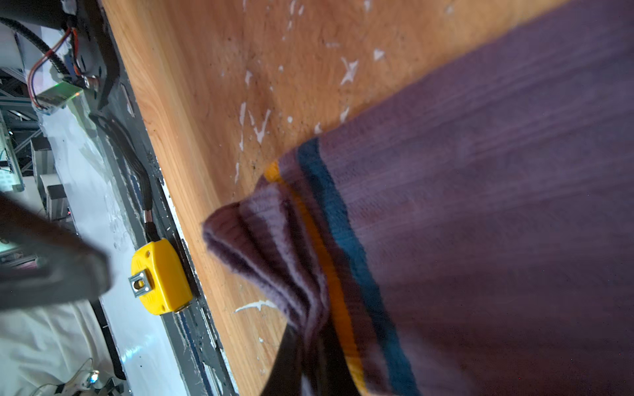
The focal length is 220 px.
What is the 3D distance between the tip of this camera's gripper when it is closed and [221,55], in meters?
0.126

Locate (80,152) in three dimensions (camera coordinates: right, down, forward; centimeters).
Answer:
(-34.2, -5.4, 33.2)

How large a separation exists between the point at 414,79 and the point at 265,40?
0.065 m

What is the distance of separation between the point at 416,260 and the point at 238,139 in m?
0.098

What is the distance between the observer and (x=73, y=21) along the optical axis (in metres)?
0.205

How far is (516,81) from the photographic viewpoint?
0.165 ft

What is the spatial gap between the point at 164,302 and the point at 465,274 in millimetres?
210

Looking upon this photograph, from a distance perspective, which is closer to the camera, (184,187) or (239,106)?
(239,106)

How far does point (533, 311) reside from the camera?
5.7 centimetres

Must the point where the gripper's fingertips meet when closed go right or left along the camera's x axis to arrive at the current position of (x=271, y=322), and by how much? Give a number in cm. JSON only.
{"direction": "left", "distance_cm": 2.1}

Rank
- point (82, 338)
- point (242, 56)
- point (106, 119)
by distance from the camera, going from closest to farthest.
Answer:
point (242, 56) < point (106, 119) < point (82, 338)

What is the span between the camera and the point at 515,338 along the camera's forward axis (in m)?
0.061

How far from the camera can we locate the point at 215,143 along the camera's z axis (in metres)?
0.132

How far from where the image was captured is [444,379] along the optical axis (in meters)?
0.073

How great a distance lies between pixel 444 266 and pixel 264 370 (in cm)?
14.0

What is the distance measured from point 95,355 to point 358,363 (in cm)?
87.0

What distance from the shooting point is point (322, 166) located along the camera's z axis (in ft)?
0.273

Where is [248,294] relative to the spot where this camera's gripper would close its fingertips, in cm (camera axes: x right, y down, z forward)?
(-3.7, 1.1, 4.7)

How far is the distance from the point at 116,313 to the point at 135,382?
140mm

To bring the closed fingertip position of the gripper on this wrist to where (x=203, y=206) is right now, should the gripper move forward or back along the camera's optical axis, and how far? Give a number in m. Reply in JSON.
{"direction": "forward", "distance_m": 0.058}

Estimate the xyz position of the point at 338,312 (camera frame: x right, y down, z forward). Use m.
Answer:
(0.012, 0.046, 0.090)

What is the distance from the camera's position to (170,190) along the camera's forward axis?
0.584 feet

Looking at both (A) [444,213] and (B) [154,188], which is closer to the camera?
(A) [444,213]

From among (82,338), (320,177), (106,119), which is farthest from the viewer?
(82,338)

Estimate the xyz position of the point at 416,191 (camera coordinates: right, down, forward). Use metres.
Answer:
(0.032, 0.000, 0.067)

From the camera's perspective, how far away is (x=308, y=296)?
0.083 m
